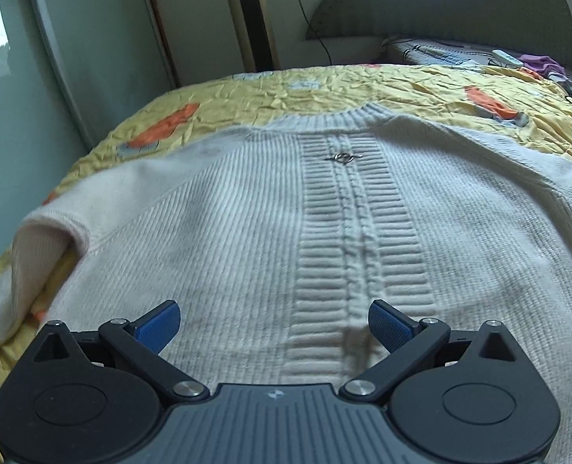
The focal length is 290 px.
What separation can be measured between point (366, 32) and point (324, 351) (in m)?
1.53

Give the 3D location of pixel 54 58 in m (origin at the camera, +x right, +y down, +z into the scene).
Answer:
(-0.723, -0.552, 0.576)

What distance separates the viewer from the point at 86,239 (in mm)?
228

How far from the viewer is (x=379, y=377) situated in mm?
64

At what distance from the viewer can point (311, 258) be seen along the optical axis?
0.20m

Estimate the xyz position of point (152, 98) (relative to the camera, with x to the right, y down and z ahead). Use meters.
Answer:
(-0.641, -0.646, 1.204)

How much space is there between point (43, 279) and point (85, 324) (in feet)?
0.33

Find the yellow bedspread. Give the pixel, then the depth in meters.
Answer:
[317,90], 0.491 meters

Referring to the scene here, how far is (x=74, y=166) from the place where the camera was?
443 millimetres

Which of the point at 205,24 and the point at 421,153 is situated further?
the point at 205,24

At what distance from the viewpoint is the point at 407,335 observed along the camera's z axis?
0.10 metres

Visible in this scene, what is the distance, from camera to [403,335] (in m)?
0.10

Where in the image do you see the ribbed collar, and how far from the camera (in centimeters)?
[356,116], 35.2 centimeters

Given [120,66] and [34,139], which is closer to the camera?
[34,139]

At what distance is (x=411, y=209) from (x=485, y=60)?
3.400 feet

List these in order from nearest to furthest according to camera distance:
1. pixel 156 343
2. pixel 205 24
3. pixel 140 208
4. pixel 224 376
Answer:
pixel 156 343
pixel 224 376
pixel 140 208
pixel 205 24

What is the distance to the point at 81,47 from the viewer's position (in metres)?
0.69

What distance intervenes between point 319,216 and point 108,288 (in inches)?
7.32

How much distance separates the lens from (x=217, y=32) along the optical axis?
4.060 ft
